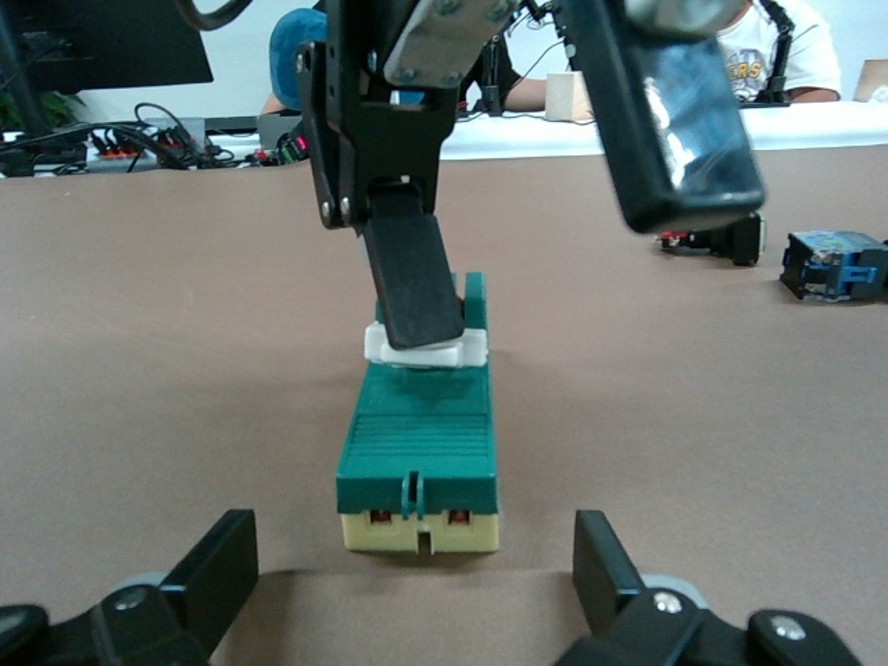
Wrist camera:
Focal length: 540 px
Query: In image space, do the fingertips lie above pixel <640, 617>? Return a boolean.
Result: True.
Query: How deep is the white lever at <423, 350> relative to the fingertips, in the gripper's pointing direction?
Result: 0.6 cm.
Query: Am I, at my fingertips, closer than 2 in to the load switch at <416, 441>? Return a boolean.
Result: True
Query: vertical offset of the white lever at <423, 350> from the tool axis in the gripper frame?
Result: 5.8 cm up.
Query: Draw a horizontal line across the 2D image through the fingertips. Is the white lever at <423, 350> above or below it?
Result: Above.
